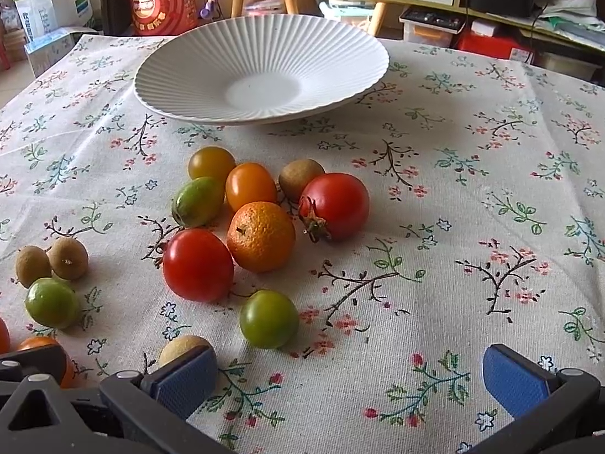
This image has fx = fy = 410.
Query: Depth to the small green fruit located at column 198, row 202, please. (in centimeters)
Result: Roughly 22.6 centimeters.
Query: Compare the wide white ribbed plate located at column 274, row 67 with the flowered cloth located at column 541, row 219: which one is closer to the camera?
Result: That would be the flowered cloth.
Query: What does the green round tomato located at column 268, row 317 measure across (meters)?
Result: Best guess: 0.027 meters.
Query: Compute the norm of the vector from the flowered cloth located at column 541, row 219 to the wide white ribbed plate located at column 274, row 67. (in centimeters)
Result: About 26.5 centimeters apart.
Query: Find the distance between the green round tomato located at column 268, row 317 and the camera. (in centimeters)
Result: Estimated at 17.9 centimeters.
